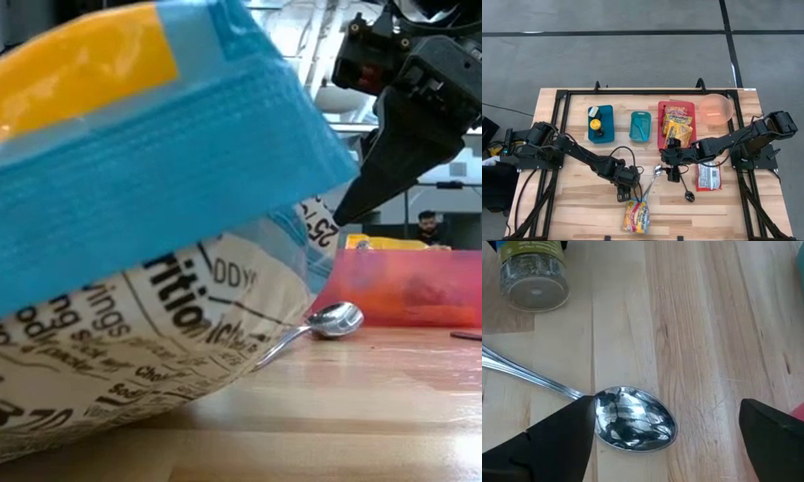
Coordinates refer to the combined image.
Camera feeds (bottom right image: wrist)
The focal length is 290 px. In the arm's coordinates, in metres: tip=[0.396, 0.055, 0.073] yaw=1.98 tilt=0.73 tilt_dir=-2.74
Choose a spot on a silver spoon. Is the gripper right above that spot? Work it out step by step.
Silver spoon: at (631, 419)
Where the gripper would land: (659, 431)
Offset right in the image ≈ -0.017 m
Offset up in the image ≈ 0.008 m
Image right, in the arm's axes = (cos(yaw), sin(yaw)) = (cos(1.98), sin(1.98)) = (-0.398, 0.917)
Image up, in the arm's axes = (-sin(yaw), cos(yaw)) = (-0.917, -0.398)
Move = offset right × image right + offset up × image up = -0.017 × (-0.398, 0.917) + 0.008 × (-0.917, -0.398) = (-0.001, -0.019) m
Goal = tip + move = (0.396, 0.055) + (-0.001, -0.019) = (0.395, 0.036) m
Length of the move = √((-0.001)² + (-0.019)²) = 0.019 m
Lined up (within 0.02 m)? 0.019 < 0.02, so yes
